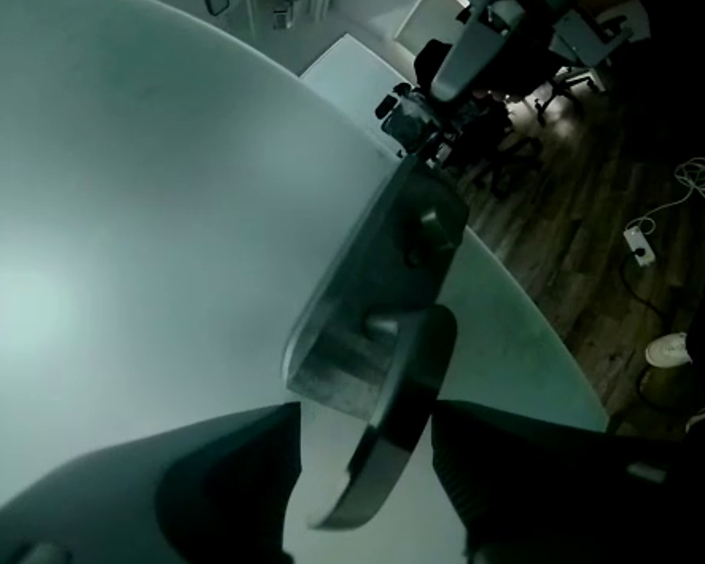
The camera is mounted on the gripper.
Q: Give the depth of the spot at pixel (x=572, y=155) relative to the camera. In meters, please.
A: 1.119 m
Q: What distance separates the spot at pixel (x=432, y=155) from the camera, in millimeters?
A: 2509 mm
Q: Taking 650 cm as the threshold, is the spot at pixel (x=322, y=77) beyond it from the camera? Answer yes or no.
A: no
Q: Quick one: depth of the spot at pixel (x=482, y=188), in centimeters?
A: 183.9 cm
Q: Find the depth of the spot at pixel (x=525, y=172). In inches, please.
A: 56.9 in
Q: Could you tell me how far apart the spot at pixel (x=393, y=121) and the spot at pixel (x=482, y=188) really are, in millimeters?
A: 1475 mm
